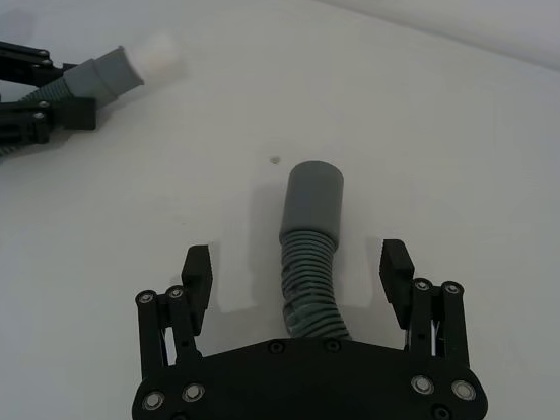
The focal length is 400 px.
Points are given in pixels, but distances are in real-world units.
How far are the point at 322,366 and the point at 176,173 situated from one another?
135 mm

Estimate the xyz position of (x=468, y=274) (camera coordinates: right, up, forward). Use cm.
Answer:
(8.3, -2.8, 17.5)

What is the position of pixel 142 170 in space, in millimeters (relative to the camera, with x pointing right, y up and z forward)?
(-73, 21, 213)

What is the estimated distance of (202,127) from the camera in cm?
22.7

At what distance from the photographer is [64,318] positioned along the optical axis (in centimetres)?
17.4

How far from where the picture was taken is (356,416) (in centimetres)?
10.0

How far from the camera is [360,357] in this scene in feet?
0.373

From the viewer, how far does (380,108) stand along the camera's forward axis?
0.230 m

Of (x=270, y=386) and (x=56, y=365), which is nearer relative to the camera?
(x=270, y=386)

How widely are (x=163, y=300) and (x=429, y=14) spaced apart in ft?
0.921

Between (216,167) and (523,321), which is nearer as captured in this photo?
(523,321)

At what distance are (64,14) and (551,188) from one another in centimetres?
34.0

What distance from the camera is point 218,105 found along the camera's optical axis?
0.773 feet

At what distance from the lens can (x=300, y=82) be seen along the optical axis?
9.59 inches

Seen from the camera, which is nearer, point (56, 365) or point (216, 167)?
point (56, 365)

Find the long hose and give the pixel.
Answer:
[309, 269]

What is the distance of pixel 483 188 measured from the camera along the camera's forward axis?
198 mm

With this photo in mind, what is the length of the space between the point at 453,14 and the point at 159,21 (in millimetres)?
215
